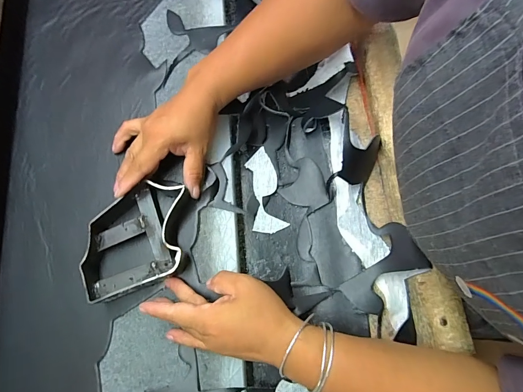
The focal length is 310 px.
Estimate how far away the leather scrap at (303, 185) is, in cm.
40.6
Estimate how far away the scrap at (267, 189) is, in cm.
41.6
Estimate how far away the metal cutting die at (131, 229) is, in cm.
35.5
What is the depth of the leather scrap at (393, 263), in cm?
35.8
